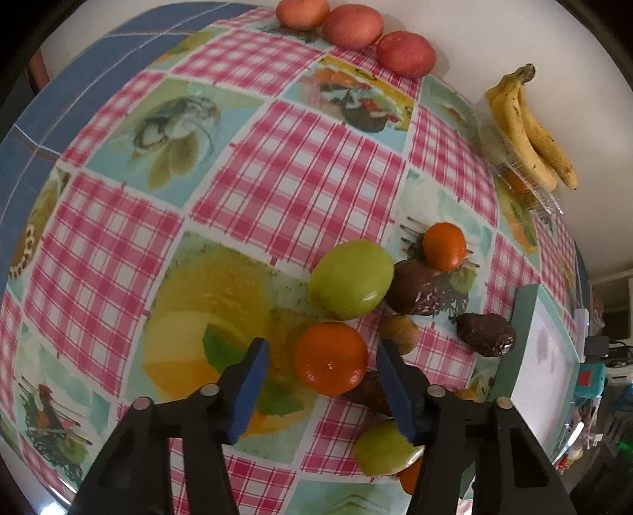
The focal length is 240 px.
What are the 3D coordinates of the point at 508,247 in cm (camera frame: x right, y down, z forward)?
(20.5, -3.4, 20.6)

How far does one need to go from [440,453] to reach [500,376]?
0.190 metres

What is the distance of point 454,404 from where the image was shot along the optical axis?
67 millimetres

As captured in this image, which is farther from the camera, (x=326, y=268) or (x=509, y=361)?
(x=509, y=361)

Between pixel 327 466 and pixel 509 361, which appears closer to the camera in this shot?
pixel 327 466

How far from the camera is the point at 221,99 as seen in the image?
145 millimetres

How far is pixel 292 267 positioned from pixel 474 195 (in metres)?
0.196

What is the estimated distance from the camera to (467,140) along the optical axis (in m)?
0.230

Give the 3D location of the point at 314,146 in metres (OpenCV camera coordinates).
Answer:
(-0.004, -0.097, 0.160)

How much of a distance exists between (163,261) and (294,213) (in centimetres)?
8.6

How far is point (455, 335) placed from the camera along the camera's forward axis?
0.557 feet

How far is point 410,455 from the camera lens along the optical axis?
108mm

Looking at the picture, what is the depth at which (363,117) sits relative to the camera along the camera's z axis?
0.579ft

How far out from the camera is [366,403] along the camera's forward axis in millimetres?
126

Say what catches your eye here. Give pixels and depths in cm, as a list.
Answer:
- round orange mandarin (330, 358): 11.1 cm
- shiny green apple (351, 285): 11.7 cm

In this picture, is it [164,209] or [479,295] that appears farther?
[479,295]

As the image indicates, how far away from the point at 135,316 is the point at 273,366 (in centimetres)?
8.8

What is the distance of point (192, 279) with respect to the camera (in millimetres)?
125
